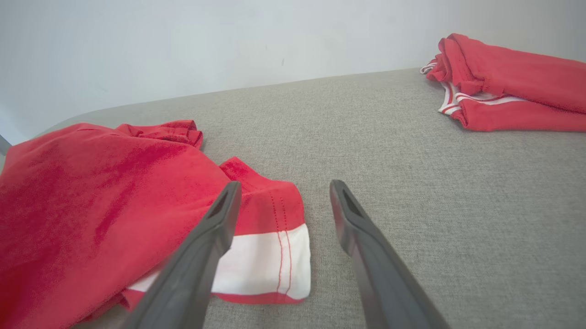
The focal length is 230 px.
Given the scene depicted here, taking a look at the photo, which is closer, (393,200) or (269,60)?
(393,200)

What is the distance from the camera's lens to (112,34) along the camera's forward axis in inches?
21.95

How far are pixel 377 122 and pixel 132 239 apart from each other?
248 millimetres

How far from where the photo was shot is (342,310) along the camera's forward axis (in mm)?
122

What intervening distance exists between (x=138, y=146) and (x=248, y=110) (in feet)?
0.522

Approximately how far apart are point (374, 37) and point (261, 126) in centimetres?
39.5

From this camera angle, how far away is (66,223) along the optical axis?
0.176m

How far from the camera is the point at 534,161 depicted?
17.2 cm

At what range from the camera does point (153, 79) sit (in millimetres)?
623

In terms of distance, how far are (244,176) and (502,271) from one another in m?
0.190

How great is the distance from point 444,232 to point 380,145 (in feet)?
0.326

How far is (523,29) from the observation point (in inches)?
16.78

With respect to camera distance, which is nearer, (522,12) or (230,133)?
(230,133)

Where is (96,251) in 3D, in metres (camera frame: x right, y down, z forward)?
(-0.152, 0.054, 0.168)

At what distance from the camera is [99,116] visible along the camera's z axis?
0.428m

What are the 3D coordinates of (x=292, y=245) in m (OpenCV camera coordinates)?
(0.000, 0.042, 0.149)

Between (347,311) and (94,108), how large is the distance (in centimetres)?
95.0

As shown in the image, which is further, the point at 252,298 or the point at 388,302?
the point at 252,298

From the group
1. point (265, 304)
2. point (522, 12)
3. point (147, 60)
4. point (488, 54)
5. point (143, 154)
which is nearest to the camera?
point (265, 304)

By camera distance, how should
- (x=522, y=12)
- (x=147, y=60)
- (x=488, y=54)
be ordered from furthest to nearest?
(x=147, y=60)
(x=522, y=12)
(x=488, y=54)

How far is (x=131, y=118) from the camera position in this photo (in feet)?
1.238

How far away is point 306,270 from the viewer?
138mm

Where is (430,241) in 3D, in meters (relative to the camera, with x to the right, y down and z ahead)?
(0.088, 0.038, 0.141)
